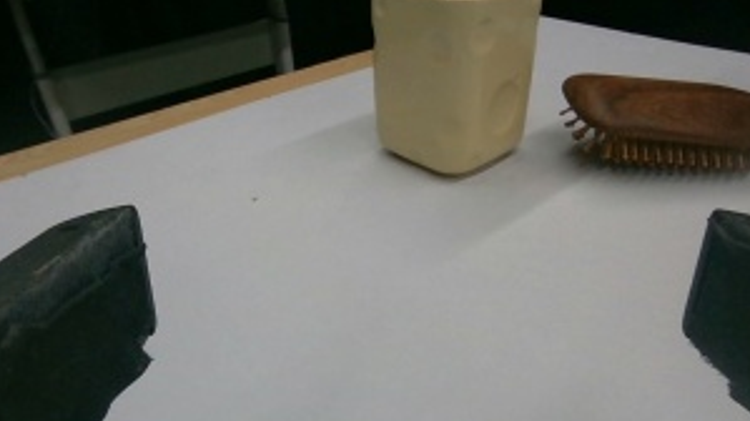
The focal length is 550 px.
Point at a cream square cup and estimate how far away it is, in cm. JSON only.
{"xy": [452, 13], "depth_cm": 28.5}
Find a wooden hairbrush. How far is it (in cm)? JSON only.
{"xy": [670, 126], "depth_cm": 32.9}
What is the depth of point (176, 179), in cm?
36.0
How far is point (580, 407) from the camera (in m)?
0.203
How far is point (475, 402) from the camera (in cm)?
20.6
